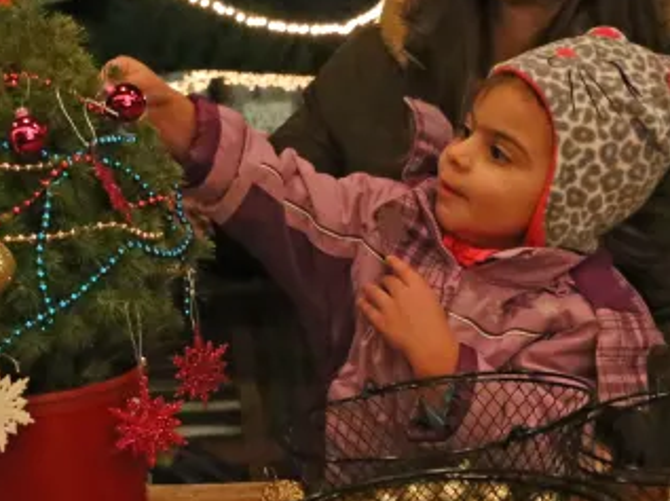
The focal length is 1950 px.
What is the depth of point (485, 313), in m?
1.895
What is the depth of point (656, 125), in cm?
186.0
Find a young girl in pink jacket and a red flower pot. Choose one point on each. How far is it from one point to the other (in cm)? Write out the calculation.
Young girl in pink jacket: at (459, 218), depth: about 190.8 cm
Red flower pot: at (60, 499), depth: about 171.7 cm
Difference in the image plane: about 45.8 cm
Depth difference = 190.8 - 171.7 = 19.1 cm
Distance = sqrt(difference in the image plane^2 + depth difference^2) = sqrt(45.8^2 + 19.1^2) = 49.6 cm
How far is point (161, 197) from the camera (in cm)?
173.0
